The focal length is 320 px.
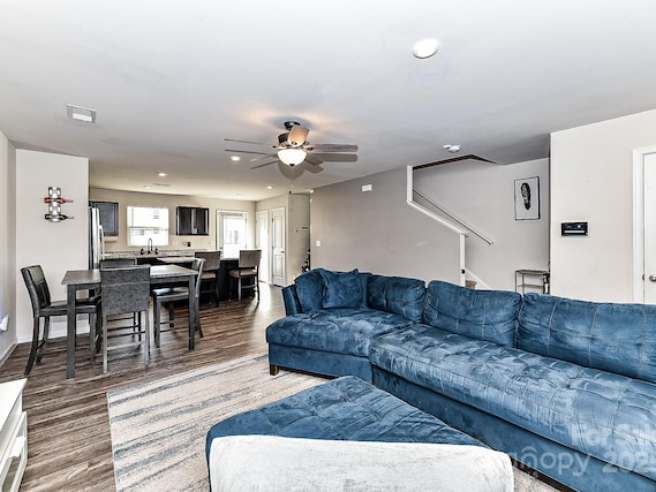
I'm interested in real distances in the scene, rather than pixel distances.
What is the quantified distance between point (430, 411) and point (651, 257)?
2634 millimetres

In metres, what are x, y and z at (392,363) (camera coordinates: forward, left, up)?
(2.41, -0.48, -0.87)

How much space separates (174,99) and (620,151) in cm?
409

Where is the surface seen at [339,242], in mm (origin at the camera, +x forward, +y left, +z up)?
(6655, -229, 71)

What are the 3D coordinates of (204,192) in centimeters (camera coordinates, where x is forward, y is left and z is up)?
(786, 302, 129)

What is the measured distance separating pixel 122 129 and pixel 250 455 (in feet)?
11.7

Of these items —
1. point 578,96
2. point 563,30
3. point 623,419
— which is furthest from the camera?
point 578,96

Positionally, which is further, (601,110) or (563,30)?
(601,110)

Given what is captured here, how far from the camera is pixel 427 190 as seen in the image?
6314 millimetres

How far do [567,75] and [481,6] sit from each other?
3.92ft

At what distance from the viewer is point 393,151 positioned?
14.3 feet

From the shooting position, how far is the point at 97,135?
11.2ft

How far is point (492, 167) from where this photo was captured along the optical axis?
212 inches

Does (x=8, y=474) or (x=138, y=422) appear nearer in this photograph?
(x=8, y=474)

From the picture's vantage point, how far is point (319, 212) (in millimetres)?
7142

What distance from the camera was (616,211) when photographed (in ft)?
10.5

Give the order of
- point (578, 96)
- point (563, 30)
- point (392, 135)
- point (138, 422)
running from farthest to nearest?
point (392, 135)
point (578, 96)
point (138, 422)
point (563, 30)

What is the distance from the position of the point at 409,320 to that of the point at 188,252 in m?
6.54

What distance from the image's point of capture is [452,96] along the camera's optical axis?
263cm

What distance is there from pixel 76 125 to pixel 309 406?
341cm

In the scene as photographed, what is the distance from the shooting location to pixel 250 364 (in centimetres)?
327

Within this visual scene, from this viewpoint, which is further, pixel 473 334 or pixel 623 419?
pixel 473 334

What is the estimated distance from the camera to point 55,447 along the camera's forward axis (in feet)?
6.48
